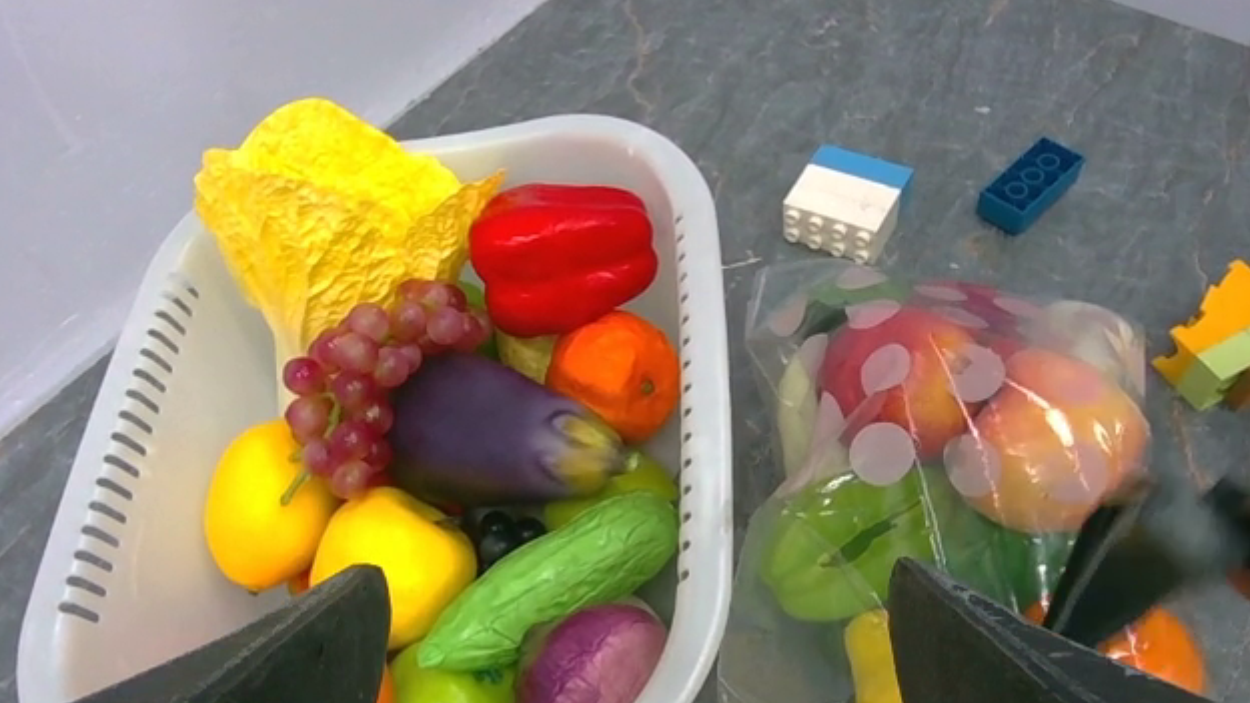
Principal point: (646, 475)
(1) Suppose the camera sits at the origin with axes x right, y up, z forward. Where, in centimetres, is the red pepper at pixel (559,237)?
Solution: (-4.1, 11.3, 41.2)
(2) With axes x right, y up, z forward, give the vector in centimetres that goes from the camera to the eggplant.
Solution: (-6.6, 1.4, 39.1)
